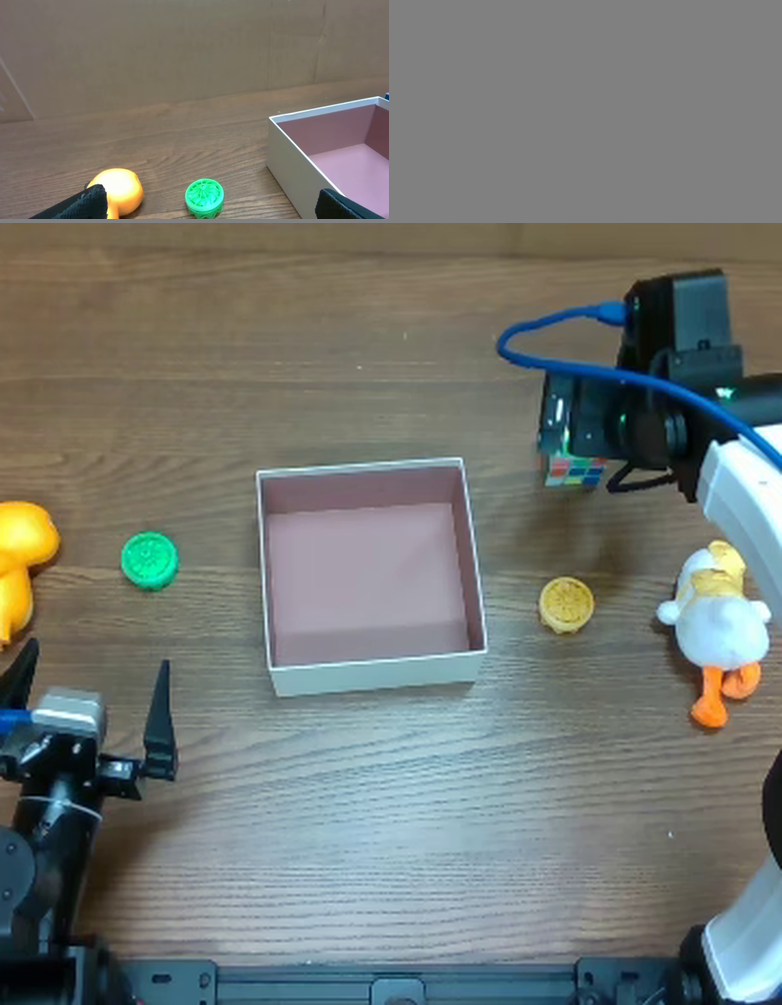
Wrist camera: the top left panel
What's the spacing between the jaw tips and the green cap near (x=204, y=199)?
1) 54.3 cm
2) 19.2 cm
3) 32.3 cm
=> 2) 19.2 cm
